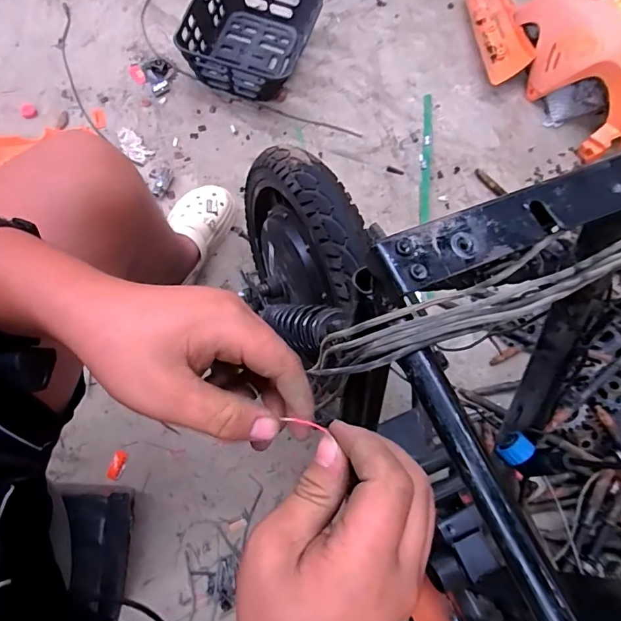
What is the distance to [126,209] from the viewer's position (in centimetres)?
38.4

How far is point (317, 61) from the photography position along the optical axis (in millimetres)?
1173

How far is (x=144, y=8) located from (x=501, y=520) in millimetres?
1362

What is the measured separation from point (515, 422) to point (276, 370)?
39.6cm

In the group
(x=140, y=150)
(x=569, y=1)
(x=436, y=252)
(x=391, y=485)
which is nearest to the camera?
(x=391, y=485)

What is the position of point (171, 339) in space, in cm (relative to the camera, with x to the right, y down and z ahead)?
(-7.0, 1.4, 21.5)

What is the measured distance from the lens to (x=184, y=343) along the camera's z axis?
216 mm

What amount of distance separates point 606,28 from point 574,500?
991 mm

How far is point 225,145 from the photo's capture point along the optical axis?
1.026 metres

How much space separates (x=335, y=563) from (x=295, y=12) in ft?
4.257

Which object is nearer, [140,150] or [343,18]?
[140,150]

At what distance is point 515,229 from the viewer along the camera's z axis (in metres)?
0.285

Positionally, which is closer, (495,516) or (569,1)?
(495,516)

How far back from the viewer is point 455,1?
1.333 meters

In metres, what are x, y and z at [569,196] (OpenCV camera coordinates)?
(0.153, -0.070, 0.299)

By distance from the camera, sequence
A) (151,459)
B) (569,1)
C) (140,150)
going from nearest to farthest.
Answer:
(151,459), (140,150), (569,1)

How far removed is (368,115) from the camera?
45.02 inches

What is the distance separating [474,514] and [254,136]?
0.878 m

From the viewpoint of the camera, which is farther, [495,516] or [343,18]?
[343,18]

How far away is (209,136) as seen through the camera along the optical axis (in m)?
1.029

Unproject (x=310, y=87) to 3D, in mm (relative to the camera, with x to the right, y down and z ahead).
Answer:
(-8, -563, 1137)

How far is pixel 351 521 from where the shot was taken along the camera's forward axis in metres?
0.200

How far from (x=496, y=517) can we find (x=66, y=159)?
15.34 inches
